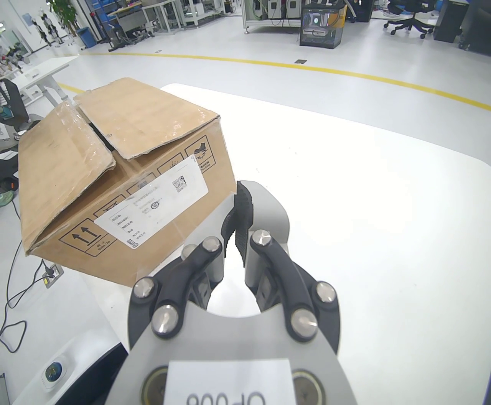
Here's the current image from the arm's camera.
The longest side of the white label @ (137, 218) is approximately thirteen centimetres.
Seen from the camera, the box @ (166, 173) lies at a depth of twenty-one centimetres.
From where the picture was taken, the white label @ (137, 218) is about twenty-two centimetres away.
